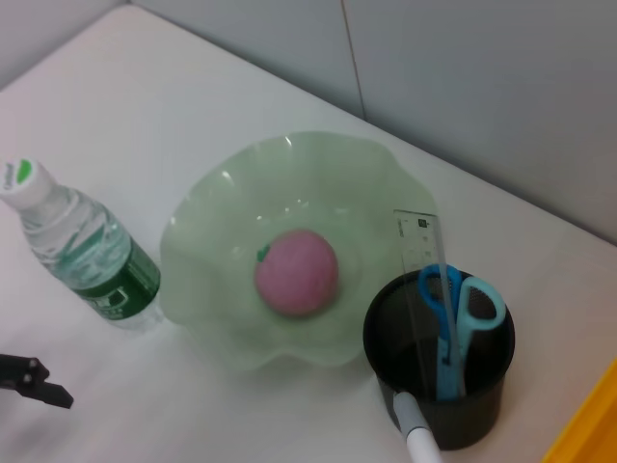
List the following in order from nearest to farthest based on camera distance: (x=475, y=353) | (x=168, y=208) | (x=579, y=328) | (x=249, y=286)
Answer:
(x=475, y=353) → (x=579, y=328) → (x=249, y=286) → (x=168, y=208)

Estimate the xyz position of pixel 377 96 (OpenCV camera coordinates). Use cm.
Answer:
(5.9, -12.9, 55.2)

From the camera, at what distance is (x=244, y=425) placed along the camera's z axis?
1.398 feet

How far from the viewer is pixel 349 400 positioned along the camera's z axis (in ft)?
1.377

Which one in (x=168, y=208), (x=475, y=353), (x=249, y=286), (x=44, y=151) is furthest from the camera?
(x=44, y=151)

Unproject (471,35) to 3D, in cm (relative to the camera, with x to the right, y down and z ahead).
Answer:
(11.1, -13.9, 41.5)

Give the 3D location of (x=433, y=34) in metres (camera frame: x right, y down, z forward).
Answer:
(0.089, -0.149, 0.441)

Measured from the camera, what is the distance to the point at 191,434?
0.431 metres

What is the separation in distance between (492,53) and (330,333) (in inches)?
9.28

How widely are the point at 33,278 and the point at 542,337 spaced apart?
0.444 m

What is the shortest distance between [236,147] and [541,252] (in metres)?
0.307

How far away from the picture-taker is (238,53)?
68.7 centimetres

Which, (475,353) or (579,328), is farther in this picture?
(579,328)

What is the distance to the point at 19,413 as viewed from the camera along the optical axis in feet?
1.541

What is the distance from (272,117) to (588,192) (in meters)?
0.312

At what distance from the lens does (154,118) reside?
64.4cm

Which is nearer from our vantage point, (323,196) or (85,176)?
(323,196)

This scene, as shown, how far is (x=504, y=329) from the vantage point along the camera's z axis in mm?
326

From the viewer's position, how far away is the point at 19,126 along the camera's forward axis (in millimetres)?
685

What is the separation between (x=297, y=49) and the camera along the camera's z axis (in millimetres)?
591

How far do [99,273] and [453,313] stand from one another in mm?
248

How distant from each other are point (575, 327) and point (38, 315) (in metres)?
0.442
